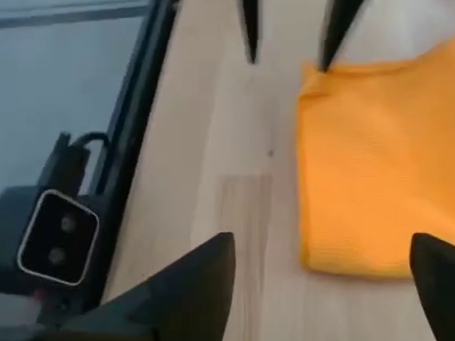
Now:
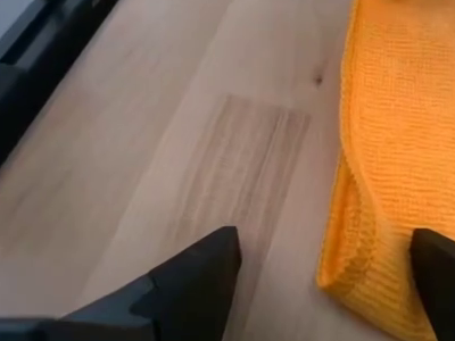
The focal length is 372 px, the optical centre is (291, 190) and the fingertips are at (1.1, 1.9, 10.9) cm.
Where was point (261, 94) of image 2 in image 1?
[242, 170]
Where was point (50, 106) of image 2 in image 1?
[130, 209]
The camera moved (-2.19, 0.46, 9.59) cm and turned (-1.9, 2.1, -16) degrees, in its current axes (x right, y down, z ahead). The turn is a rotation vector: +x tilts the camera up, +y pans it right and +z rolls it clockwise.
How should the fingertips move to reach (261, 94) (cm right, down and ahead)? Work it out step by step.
Match in image 1: (242, 170)
Lens distortion: small
Corrected for the turn = (242, 170) rotated by (1.9, -2.1, 16) degrees = (237, 143)
Shift in y = 143 - 94 = 49 px
Pixels from centre = 143 - 190 = -47 px
Depth = (focal length · move down - pixels from centre · move ahead) / shift = (372 · 0.46 - (-47) · 9.59) / 49 = (171.12 - (-450.73)) / 49 = 621.85 / 49 = 12.7 cm
Right of the camera = (x - centre x) · depth / focal length = (261 - 291) · 12.7 / 372 = -1.0 cm
Down from the camera = (y - centre y) · depth / focal length = (94 - 190) · 12.7 / 372 = -3.3 cm
From the fingertips = (right, down, depth) - fingertips = (-1.0, -3.3, 12.7) - (1.1, 1.9, 10.9) = (-2.1, -5.2, 1.8) cm
Is that point where the fingertips would close? no
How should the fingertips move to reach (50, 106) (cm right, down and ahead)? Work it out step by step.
Match in image 1: (130, 209)
Lens distortion: small
Corrected for the turn = (130, 209) rotated by (1.9, -2.1, 16) degrees = (116, 149)
Shift in x = 116 - 50 = 66 px
Pixels from centre = 116 - 291 = -175 px
Depth = (focal length · move right - pixels from centre · move ahead) / shift = (372 · (-2.19) - (-175) · 9.59) / 66 = (-814.68 - (-1678.25)) / 66 = 863.57 / 66 = 13.1 cm
Right of the camera = (x - centre x) · depth / focal length = (50 - 291) · 13.1 / 372 = -8.5 cm
Down from the camera = (y - centre y) · depth / focal length = (106 - 190) · 13.1 / 372 = -3.0 cm
From the fingertips = (right, down, depth) - fingertips = (-8.5, -3.0, 13.1) - (1.1, 1.9, 10.9) = (-9.6, -4.9, 2.2) cm
Is that point where the fingertips would close? no
